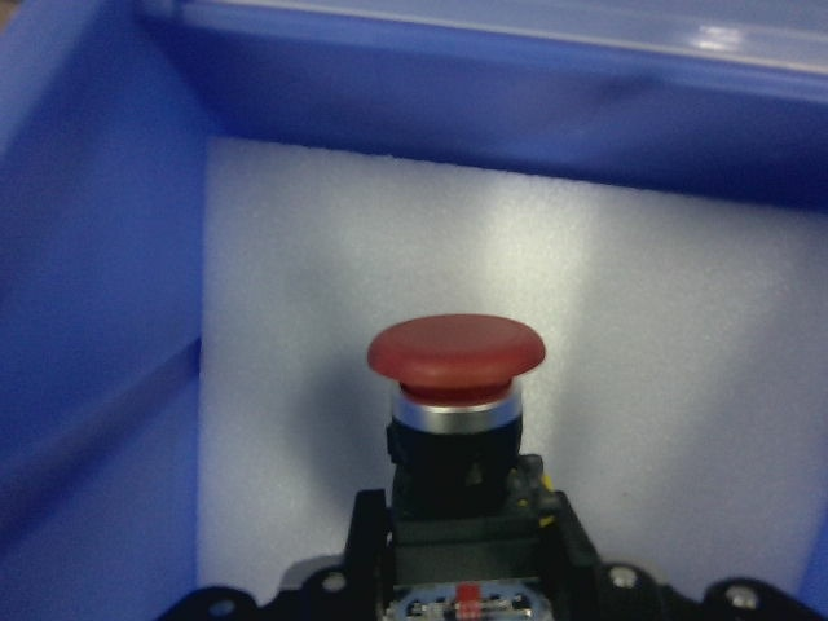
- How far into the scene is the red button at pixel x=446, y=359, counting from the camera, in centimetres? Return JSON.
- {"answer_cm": 13.1}
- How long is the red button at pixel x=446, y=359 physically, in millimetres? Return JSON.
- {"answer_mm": 40}
